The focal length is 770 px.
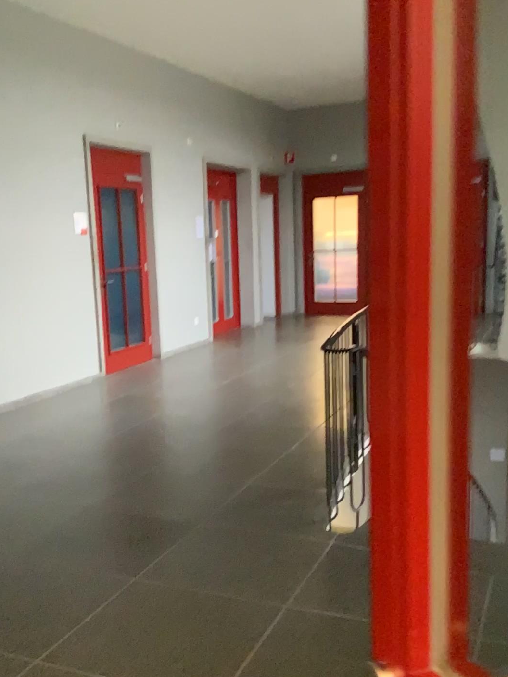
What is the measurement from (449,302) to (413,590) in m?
0.22

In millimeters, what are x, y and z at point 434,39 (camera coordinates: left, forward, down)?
(-128, 556, -213)

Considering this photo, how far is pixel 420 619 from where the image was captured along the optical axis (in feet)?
1.98

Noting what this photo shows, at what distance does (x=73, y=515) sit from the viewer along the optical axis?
4010 millimetres

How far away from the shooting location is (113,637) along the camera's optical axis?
277 cm

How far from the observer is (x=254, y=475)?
4654 mm

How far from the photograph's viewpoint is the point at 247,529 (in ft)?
12.4

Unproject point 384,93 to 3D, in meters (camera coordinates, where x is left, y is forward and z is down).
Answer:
(-0.09, 0.57, -0.18)

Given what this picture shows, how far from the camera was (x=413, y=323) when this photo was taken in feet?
1.91

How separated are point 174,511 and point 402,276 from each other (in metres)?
3.66

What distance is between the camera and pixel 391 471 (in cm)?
61

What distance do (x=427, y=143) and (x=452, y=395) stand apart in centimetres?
20

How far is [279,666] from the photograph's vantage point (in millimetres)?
2560

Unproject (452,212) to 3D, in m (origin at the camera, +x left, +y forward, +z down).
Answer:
(-0.15, 0.58, -0.09)

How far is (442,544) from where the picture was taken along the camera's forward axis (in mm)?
643
